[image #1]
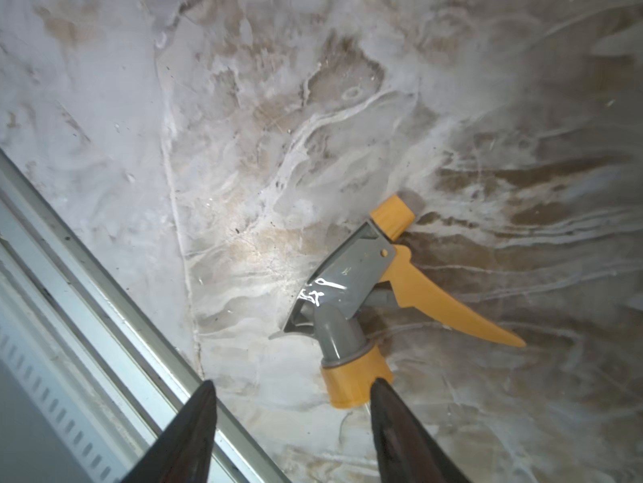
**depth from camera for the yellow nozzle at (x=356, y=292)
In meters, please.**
0.124 m

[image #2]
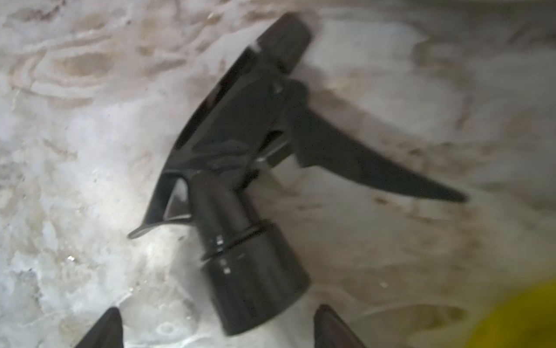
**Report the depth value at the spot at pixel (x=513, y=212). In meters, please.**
0.114 m

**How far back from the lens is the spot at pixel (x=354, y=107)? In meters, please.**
0.110 m

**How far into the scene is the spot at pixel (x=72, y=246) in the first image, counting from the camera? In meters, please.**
0.179 m

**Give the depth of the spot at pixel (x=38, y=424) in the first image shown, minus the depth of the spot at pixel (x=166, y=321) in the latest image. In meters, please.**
0.083 m

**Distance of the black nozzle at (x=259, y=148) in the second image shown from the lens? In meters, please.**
0.097 m

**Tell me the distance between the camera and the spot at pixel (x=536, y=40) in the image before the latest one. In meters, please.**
0.117 m

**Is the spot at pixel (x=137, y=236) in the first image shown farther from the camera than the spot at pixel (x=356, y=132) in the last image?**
yes

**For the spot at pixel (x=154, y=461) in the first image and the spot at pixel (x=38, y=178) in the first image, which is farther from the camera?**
the spot at pixel (x=38, y=178) in the first image

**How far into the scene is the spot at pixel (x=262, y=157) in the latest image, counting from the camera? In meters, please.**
0.099 m

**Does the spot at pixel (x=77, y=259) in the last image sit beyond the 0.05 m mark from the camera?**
yes

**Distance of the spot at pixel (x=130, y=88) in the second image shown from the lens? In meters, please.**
0.109 m

